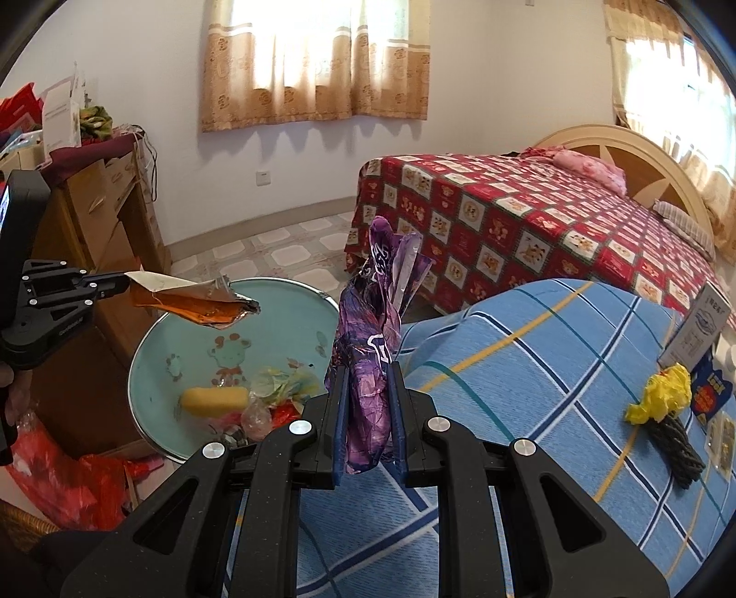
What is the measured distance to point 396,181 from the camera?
2.934ft

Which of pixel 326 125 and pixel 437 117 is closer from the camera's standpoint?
pixel 326 125

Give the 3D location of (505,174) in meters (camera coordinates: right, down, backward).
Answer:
(0.539, -0.488, -0.909)

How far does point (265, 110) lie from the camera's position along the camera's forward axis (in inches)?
47.58

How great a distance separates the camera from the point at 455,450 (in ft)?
0.20

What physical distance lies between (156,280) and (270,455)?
0.20 meters

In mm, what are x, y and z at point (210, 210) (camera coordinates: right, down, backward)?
(-896, -535, -1427)

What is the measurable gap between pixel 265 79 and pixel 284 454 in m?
1.66

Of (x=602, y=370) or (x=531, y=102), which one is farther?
(x=531, y=102)

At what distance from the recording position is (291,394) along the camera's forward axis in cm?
35.4

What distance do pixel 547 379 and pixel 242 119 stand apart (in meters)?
1.61

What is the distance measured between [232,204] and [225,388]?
4.971 ft

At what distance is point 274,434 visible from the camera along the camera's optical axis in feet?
0.23

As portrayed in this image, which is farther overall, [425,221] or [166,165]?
[166,165]

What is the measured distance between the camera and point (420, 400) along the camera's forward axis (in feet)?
0.29

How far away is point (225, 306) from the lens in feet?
0.58

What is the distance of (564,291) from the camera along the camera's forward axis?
0.29 meters
